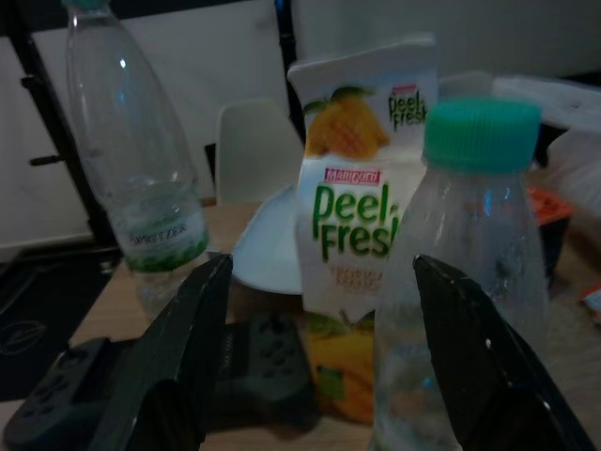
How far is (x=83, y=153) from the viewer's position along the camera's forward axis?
0.28m

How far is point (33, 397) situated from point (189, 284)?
260 millimetres

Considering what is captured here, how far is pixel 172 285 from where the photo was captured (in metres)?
0.33

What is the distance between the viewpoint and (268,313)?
318 millimetres

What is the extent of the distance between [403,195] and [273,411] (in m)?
0.17

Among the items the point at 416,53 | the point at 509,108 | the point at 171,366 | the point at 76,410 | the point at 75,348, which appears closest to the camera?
the point at 171,366

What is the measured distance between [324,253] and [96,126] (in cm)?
19.4

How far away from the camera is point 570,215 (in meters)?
0.30

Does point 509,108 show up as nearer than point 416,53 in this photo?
Yes

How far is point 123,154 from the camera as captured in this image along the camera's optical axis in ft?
0.92

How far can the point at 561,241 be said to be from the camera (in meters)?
0.32

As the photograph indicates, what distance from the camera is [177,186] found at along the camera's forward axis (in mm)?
310

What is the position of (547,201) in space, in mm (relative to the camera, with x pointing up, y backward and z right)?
(19, -321, 205)

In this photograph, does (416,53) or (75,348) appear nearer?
(416,53)

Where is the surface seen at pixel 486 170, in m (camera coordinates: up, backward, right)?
(0.014, -0.101, 0.048)

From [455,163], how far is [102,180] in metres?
0.27

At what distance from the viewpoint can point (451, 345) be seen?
86 millimetres
